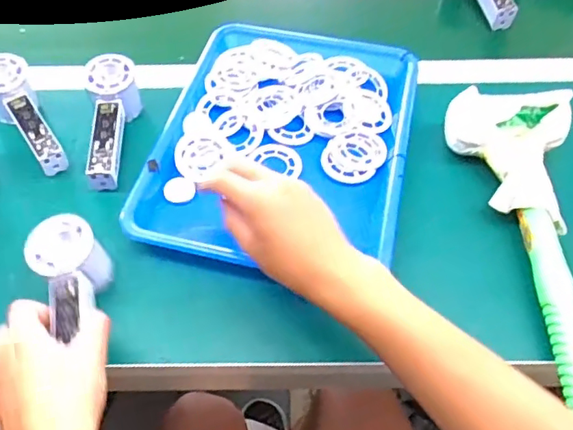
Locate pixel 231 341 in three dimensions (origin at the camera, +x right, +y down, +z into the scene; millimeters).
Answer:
(-48, 110, 462)

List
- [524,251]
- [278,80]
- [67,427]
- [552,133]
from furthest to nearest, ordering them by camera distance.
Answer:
[278,80] > [552,133] > [524,251] > [67,427]

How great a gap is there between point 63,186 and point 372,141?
1.084ft

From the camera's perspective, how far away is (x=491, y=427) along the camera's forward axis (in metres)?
0.345

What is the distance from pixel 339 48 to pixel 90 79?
30.5 centimetres

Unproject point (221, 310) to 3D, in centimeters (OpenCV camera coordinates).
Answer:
(-5.9, 8.6, 47.9)

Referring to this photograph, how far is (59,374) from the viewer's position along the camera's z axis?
34.2cm

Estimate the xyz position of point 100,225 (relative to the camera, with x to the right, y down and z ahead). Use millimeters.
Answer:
(-187, 11, 525)

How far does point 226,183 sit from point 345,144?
0.626ft

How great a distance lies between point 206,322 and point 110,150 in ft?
0.661

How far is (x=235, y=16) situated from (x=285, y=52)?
773mm

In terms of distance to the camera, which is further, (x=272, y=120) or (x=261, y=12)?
(x=261, y=12)

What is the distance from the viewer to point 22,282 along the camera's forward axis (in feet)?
1.606

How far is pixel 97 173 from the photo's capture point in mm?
519

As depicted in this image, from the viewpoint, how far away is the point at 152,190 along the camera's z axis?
0.531 m

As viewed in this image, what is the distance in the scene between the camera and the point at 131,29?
1388 mm

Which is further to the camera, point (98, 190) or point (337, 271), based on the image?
point (98, 190)

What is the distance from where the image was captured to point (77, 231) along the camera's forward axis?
0.444 m

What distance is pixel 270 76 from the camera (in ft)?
2.087

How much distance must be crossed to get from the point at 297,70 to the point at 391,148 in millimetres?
157

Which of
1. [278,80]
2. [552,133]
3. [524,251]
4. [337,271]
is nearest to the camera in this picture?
[337,271]

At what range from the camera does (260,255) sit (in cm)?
41.1

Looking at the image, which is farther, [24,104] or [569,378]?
[24,104]
